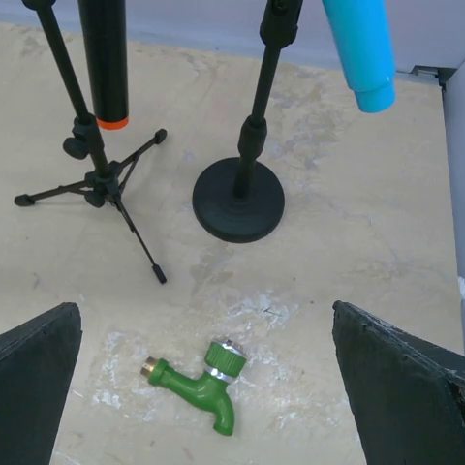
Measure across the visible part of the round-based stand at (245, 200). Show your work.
Real size: about 10.7 cm
Opposite edges: (193, 200), (284, 200)
Size in the image = 284 - 193 = 91 px
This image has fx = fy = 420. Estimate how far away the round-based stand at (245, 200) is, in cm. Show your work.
Distance from the camera = focal length * real size / size in the image = 420 * 10.7 / 91 = 49.4 cm
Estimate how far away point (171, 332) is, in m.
0.448
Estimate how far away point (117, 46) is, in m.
0.338
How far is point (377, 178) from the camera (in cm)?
53.4
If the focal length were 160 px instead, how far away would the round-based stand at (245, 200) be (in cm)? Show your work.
Distance from the camera = focal length * real size / size in the image = 160 * 10.7 / 91 = 18.8 cm
